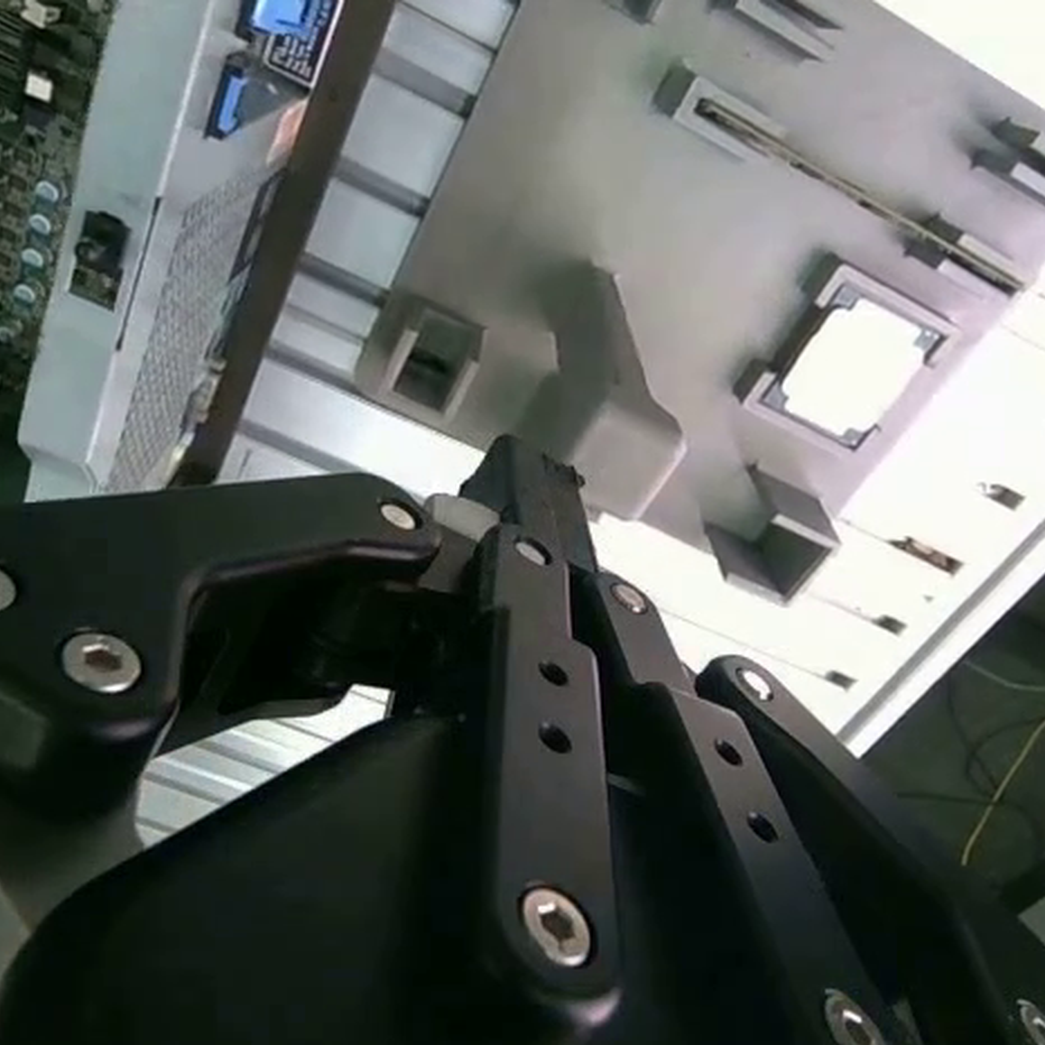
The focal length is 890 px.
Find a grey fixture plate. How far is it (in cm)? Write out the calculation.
Location: (568, 169)
Endpoints: (467, 130), (965, 357)
Apparent span = √((965 - 467)² + (357 - 130)²) = 547 px
True span ≈ 21.6 cm
Distance from the camera = focal length × true span / apparent span = 890 × 21.6 / 547 = 35.1 cm
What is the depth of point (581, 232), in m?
0.335
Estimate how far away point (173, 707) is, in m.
0.071
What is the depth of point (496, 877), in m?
0.064
